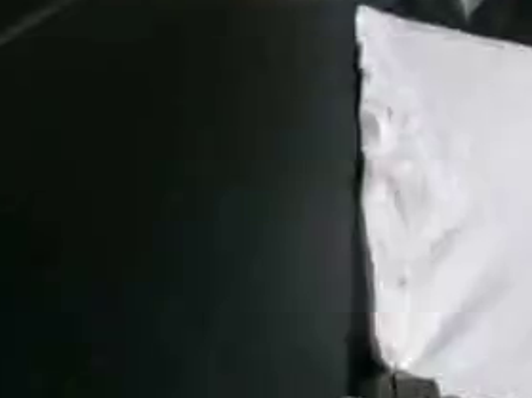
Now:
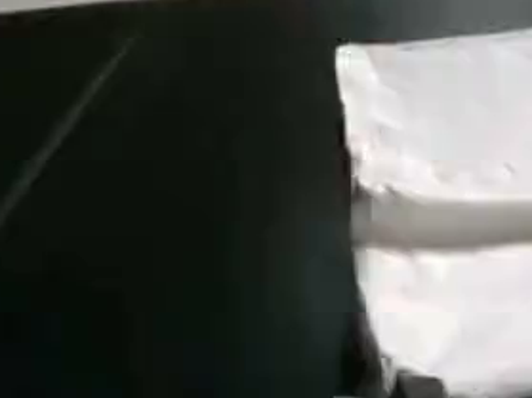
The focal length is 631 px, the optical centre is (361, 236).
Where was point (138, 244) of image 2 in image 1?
[9, 229]
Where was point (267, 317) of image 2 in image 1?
[145, 373]
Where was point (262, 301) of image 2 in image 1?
[144, 350]
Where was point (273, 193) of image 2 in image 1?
[198, 213]
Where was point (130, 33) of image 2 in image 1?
out of view
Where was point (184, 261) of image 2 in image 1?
[60, 268]
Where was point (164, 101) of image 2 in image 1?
[102, 67]
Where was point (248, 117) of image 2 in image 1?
[194, 115]
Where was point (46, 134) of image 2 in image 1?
out of view
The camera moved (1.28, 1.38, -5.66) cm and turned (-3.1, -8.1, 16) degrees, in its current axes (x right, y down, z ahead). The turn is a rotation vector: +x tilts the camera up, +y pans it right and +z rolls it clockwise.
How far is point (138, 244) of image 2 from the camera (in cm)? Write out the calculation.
In image 1: (9, 229)
Lens distortion: small
With the camera's turn undone = (9, 229) rotated by (3.1, 8.1, -16) degrees = (124, 276)
Disparity in y = 276 − 244 = 32 px
Pixels from centre = 276 − 236 = 40 px
Depth = (focal length × move down − pixels from centre × move ahead) ÷ disparity = (631 × 1.38 − 40 × (-5.66)) ÷ 32 = (870.78 − (-226.4)) ÷ 32 = 1097.18 ÷ 32 = 34.3 cm
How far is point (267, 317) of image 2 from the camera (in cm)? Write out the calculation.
In image 1: (145, 373)
Lens distortion: small
With the camera's turn undone = (145, 373) rotated by (3.1, 8.1, -16) degrees = (280, 374)
Disparity in y = 374 − 317 = 57 px
Pixels from centre = 374 − 236 = 138 px
Depth = (focal length × move down − pixels from centre × move ahead) ÷ disparity = (631 × 1.38 − 138 × (-5.66)) ÷ 57 = (870.78 − (-781.08)) ÷ 57 = 1651.86 ÷ 57 = 29.0 cm
